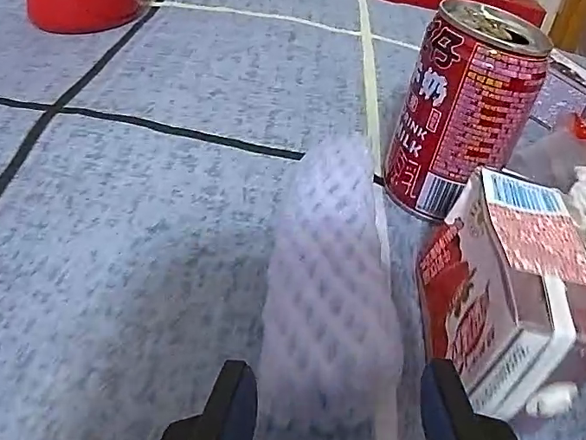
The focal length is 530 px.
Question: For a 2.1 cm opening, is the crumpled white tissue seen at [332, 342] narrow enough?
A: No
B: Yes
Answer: A

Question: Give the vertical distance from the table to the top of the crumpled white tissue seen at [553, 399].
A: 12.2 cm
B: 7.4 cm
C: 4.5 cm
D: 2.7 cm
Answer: D

